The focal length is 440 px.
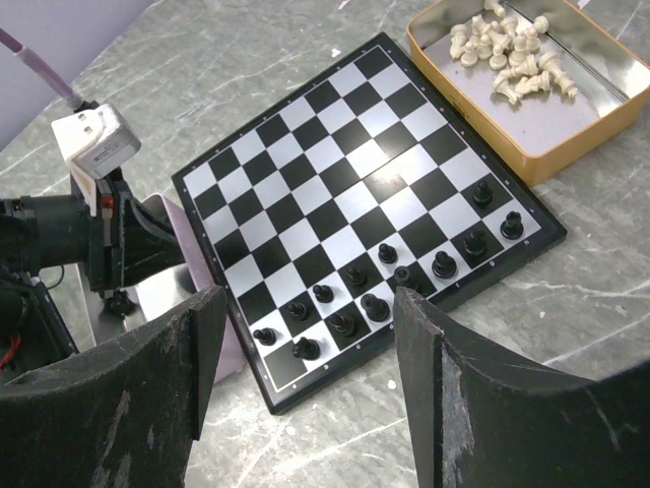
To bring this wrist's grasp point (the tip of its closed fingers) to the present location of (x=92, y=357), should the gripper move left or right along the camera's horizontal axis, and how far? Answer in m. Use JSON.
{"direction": "left", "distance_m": 0.040}

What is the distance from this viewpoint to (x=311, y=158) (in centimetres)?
44.0

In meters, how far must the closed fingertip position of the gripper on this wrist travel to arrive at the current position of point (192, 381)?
0.05

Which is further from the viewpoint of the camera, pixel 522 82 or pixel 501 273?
pixel 522 82

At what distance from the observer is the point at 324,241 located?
405 mm

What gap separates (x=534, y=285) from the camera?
13.85 inches

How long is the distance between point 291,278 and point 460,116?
0.22 metres

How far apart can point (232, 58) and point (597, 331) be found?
0.49 m

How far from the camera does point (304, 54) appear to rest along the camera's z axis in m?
0.51

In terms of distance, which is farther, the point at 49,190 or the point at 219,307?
the point at 49,190

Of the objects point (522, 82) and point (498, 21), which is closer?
point (522, 82)

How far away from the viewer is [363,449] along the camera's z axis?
35.1cm

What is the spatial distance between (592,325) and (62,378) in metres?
0.36

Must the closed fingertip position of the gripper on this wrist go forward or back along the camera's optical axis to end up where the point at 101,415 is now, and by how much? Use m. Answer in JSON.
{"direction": "back", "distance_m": 0.082}

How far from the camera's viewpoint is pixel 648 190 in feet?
1.14

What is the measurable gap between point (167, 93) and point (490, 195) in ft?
1.40

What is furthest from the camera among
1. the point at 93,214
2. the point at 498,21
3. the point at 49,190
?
the point at 49,190

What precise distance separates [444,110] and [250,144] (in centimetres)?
20.2

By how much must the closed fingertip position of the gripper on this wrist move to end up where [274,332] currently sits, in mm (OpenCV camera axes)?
(-39, 60, 241)

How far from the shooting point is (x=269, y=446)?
1.228 feet

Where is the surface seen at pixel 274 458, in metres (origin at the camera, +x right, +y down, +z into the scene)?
(-0.042, 0.180, 0.370)

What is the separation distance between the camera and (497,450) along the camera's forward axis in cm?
6.1

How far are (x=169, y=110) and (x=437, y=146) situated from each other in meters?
0.35

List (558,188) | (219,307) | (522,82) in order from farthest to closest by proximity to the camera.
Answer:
1. (522,82)
2. (558,188)
3. (219,307)

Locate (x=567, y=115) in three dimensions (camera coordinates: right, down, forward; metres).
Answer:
(0.215, -0.114, 0.387)

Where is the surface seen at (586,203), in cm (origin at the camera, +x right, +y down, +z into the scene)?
(21.5, -3.3, 36.0)

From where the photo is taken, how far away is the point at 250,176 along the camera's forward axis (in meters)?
0.46
